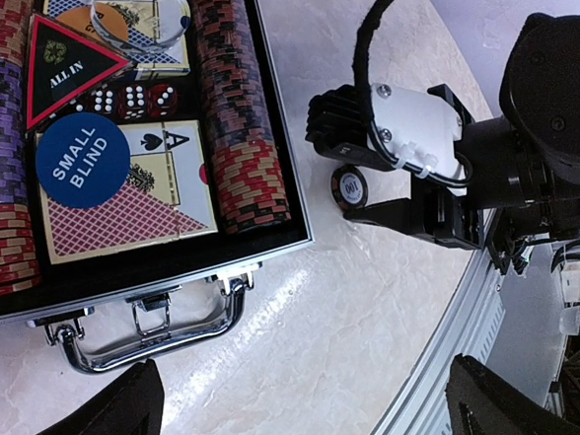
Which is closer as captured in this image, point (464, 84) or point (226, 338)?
point (226, 338)

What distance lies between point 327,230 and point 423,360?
175 mm

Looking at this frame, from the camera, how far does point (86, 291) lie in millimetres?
137

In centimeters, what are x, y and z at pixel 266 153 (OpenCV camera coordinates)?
(-1.3, -3.5, 18.9)

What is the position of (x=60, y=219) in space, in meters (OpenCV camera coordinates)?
(-0.108, 0.001, 0.139)

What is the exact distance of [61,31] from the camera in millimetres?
132

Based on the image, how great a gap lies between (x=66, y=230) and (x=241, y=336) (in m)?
0.123

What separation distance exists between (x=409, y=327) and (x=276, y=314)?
0.149 m

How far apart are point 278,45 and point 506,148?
194mm

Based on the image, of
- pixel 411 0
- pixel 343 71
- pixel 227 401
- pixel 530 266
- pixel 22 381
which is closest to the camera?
pixel 22 381

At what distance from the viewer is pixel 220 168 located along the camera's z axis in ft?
0.611

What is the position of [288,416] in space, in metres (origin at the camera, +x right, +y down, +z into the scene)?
(-0.002, 0.141, 0.220)

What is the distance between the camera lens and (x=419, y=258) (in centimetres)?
32.8

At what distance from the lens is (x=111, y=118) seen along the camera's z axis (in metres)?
0.166

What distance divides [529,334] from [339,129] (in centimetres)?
58.2

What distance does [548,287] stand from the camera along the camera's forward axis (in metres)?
0.598

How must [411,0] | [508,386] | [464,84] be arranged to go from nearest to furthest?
[508,386], [411,0], [464,84]

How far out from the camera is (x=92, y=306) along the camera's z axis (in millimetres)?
139

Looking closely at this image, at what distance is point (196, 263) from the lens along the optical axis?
0.172 metres

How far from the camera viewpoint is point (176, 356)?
185 millimetres

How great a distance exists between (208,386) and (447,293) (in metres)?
0.273

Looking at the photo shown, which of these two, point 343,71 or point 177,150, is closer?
point 177,150
